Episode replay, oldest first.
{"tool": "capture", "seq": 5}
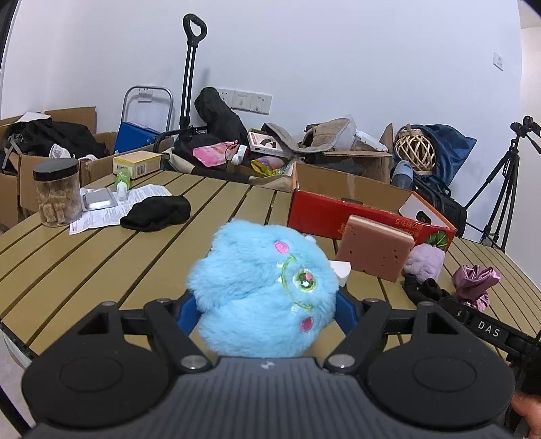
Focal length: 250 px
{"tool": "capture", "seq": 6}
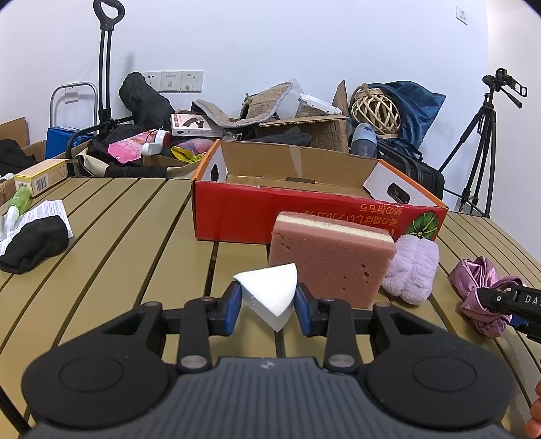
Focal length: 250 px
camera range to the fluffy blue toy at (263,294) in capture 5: 123 millimetres.
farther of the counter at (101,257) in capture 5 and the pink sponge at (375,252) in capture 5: The pink sponge.
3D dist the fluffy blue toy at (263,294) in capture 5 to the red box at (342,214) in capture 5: 309 millimetres.
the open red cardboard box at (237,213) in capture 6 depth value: 266 millimetres.
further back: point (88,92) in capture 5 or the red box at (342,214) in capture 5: Point (88,92) in capture 5.
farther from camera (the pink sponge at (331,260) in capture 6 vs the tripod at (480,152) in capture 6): The tripod.
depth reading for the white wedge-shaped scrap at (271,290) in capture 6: 141 millimetres.
